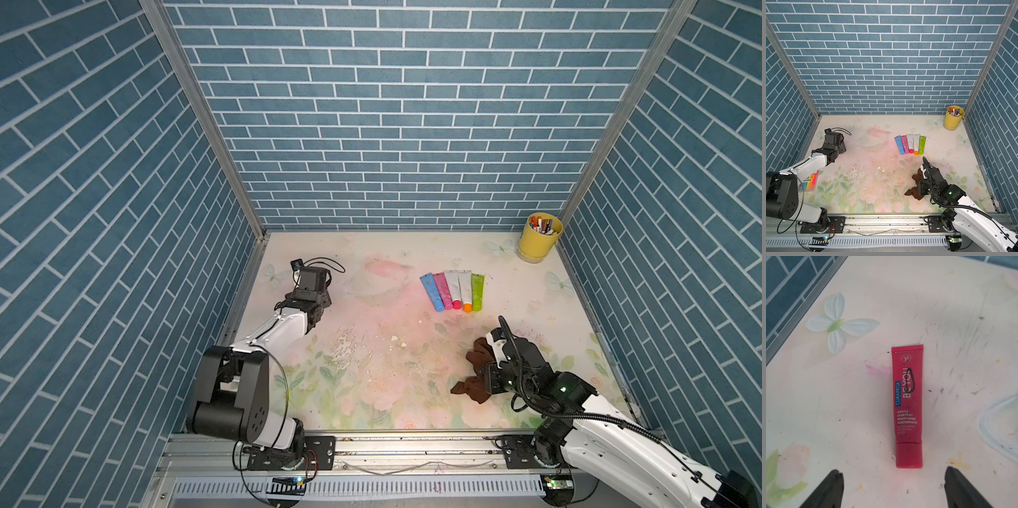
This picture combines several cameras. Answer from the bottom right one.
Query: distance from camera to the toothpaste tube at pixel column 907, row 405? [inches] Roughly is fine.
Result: 8 inches
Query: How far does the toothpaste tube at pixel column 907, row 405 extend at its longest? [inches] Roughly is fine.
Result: 6 inches
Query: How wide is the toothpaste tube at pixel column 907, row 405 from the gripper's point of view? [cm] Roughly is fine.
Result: 3 centimetres
